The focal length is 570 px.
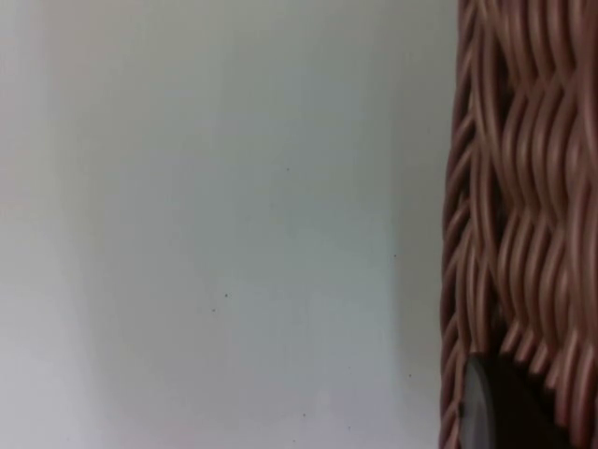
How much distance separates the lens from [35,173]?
21.5 centimetres

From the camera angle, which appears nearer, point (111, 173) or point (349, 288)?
point (111, 173)

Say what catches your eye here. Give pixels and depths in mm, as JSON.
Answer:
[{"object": "bare white tabletop", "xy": [225, 235], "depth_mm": 242}]

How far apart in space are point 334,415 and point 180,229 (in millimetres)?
111

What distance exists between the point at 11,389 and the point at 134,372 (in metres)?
0.044

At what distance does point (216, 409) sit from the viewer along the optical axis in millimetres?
244

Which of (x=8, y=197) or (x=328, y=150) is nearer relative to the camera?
(x=8, y=197)

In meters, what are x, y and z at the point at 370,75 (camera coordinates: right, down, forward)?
(0.031, -0.073, 0.264)

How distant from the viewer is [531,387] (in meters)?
0.124

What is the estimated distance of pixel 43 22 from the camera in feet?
0.700

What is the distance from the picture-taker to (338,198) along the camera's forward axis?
261mm

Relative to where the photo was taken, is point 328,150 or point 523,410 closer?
point 523,410

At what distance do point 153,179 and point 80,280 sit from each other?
4.8 cm

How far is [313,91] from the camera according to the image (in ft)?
0.834

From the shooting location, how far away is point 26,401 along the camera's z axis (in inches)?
8.54

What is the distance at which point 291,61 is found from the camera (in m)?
0.250

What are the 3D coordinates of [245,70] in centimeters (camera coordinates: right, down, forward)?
(-2.4, -6.9, 24.2)

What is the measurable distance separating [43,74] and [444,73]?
0.178m
